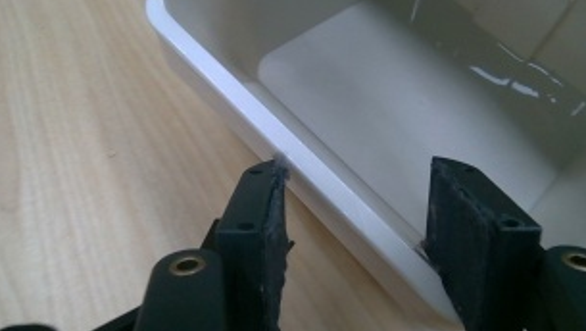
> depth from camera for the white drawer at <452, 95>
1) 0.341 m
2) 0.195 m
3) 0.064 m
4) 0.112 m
2)
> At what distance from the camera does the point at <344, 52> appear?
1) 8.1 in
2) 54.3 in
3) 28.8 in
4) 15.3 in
1)
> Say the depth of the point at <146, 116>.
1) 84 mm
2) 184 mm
2)
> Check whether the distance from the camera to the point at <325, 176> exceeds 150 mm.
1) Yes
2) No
2)
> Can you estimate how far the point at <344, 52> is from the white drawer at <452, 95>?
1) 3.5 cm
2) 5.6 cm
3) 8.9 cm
2)
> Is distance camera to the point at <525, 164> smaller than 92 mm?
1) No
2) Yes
1)
